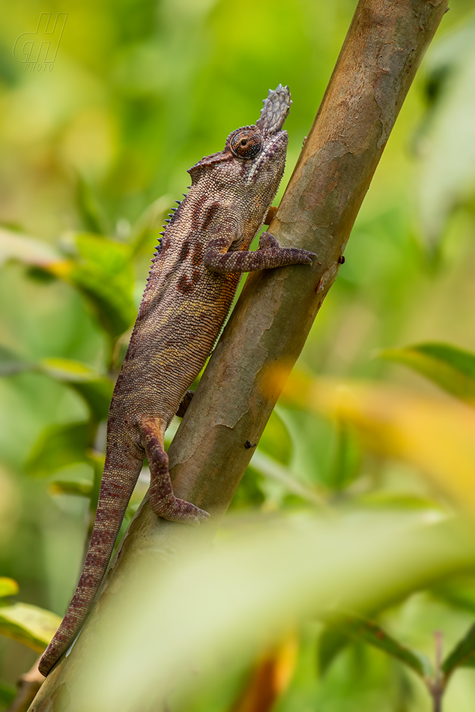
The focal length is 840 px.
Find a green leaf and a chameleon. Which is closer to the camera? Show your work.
Green leaf: at (383, 643), depth: about 27.7 cm
Chameleon: at (182, 331), depth: about 30.7 cm
Comparison: 27.7 < 30.7
Closer: green leaf
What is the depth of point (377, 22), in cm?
23.8
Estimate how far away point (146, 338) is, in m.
0.308
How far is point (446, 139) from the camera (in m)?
0.288
